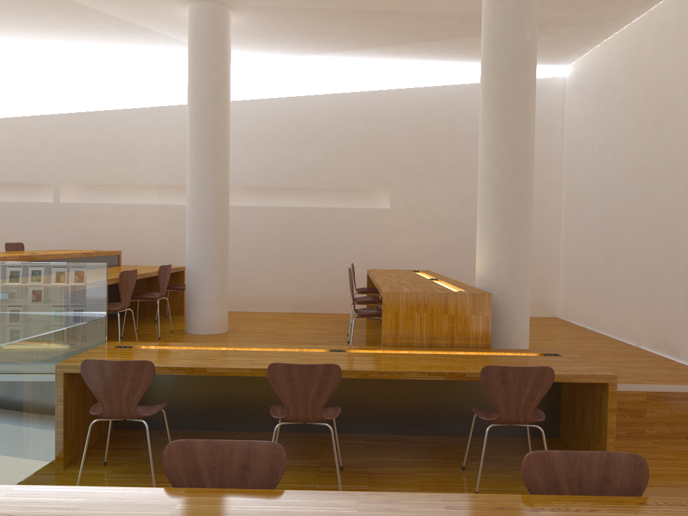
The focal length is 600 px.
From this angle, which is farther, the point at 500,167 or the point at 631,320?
the point at 631,320

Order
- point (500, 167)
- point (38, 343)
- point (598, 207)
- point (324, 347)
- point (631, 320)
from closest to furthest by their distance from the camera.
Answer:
point (38, 343)
point (324, 347)
point (500, 167)
point (631, 320)
point (598, 207)

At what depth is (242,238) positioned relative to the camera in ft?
25.5

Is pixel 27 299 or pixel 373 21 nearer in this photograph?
pixel 27 299

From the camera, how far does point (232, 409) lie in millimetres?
4111

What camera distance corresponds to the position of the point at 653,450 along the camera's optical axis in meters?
3.89

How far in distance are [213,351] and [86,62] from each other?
18.7ft

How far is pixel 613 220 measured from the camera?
20.4ft

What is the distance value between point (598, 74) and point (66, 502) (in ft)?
22.3

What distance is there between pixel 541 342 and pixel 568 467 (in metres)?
4.11

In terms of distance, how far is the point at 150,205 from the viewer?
778 cm

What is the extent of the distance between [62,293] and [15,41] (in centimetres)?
464

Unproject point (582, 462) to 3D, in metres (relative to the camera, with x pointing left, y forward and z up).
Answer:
(-0.74, 1.85, -0.63)

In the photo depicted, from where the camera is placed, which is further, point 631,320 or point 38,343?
point 631,320

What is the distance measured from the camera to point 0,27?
22.3 ft

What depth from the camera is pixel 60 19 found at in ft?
21.4

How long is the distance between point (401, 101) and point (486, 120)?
10.7 ft

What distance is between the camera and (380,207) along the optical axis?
7.98 meters

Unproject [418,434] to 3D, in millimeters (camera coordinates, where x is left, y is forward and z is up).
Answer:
(-517, 4113, -1217)

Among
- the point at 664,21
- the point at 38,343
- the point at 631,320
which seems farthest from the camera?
the point at 631,320

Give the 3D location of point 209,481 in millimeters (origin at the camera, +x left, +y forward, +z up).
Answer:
(425, 1881, -705)

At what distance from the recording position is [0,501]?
64.4 inches

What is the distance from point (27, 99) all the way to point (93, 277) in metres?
5.00
